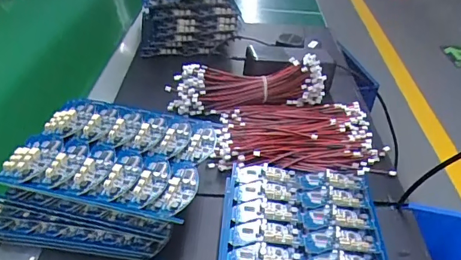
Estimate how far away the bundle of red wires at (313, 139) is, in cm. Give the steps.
Edge pixels: (216, 143), (390, 148)
Physical size ≈ 22.0 cm
Apparent size = √((390 - 216)² + (148 - 143)²) = 174 px
Focal length ≈ 420 px
Depth = focal length · physical size / apparent size = 420 · 22.0 / 174 = 53.1 cm
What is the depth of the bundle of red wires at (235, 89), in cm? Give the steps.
Edge pixels: (166, 91), (327, 77)
Physical size ≈ 21.7 cm
Apparent size = √((327 - 166)² + (91 - 77)²) = 162 px
Depth = focal length · physical size / apparent size = 420 · 21.7 / 162 = 56.3 cm
